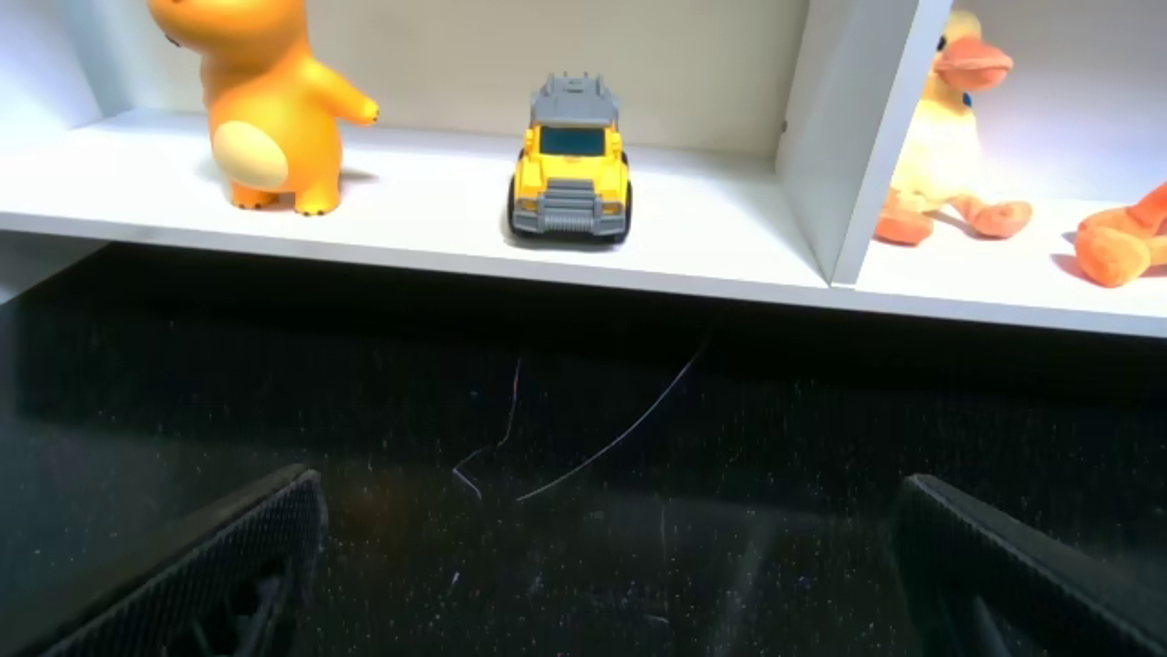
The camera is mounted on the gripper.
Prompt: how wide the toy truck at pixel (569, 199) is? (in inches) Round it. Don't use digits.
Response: Two inches

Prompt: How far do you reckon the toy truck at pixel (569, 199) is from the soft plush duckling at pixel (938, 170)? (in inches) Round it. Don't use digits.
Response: Eight inches

